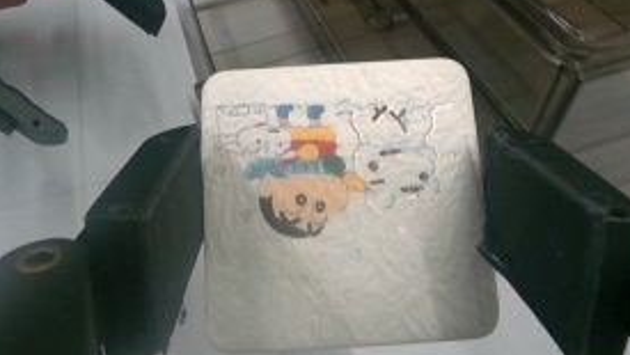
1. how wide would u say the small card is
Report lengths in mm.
51 millimetres.
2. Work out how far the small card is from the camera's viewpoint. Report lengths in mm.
92 millimetres.
